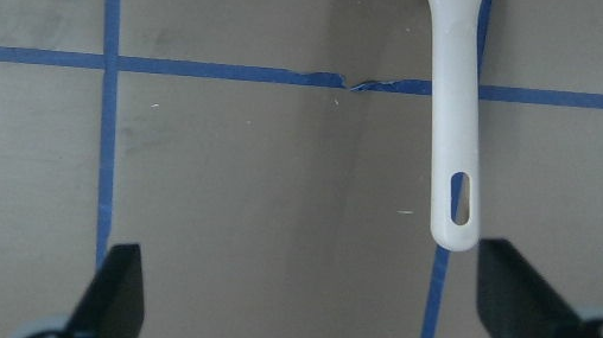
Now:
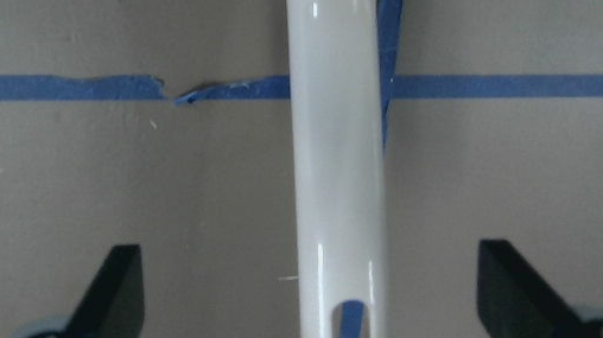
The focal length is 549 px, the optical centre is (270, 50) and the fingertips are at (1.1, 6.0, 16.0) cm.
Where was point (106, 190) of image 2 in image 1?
[304, 141]
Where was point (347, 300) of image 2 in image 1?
[458, 172]
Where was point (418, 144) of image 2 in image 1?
[491, 130]
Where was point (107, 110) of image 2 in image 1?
[312, 92]
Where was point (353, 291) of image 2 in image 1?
[462, 167]
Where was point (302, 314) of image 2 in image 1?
[434, 184]
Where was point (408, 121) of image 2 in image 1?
[486, 114]
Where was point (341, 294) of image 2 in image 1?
[456, 168]
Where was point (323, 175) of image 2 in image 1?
[450, 110]
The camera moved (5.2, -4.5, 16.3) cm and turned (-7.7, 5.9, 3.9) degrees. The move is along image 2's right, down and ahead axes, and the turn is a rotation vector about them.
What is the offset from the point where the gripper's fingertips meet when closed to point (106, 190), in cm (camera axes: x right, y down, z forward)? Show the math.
Same point in image 1: (304, 141)
Lens distortion: small
Corrected for the turn = (304, 141) rotated by (7.7, -5.9, -3.9) degrees = (251, 66)
Parallax in x = 251 − 106 = 145 px
Pixels from centre = 251 − 270 = -19 px
Depth = (focal length × move right − pixels from centre × move ahead) ÷ parallax = (549 × 5.2 − (-19) × 16.3) ÷ 145 = (2854.8 − (-309.7)) ÷ 145 = 3164.5 ÷ 145 = 21.8 cm
Right of the camera = (x − centre x) × depth ÷ focal length = (106 − 270) × 21.8 ÷ 549 = -6.5 cm
Down from the camera = (y − centre y) × depth ÷ focal length = (190 − 50) × 21.8 ÷ 549 = 5.6 cm
Offset = (right, down, depth) − fingertips = (-6.5, 5.6, 21.8) − (1.1, 6.0, 16.0) = (-7.6, -0.4, 5.8) cm
Would the fingertips close on that exact spot? no
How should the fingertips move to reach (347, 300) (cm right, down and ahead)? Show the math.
Same point in image 1: (458, 172)
Lens distortion: small
Corrected for the turn = (458, 172) rotated by (7.7, -5.9, -3.9) degrees = (399, 83)
Parallax in y = 83 − 300 = -217 px
Pixels from centre = 83 − 50 = 33 px
Depth = (focal length × move down − pixels from centre × move ahead) ÷ parallax = (549 × (-4.5) − 33 × 16.3) ÷ (-217) = (-2470.5 − 537.9) ÷ (-217) = -3008.4 ÷ (-217) = 13.9 cm
Right of the camera = (x − centre x) × depth ÷ focal length = (347 − 270) × 13.9 ÷ 549 = 1.9 cm
Down from the camera = (y − centre y) × depth ÷ focal length = (300 − 50) × 13.9 ÷ 549 = 6.3 cm
Offset = (right, down, depth) − fingertips = (1.9, 6.3, 13.9) − (1.1, 6.0, 16.0) = (0.8, 0.3, -2.1) cm
Would the fingertips close on that exact spot? yes
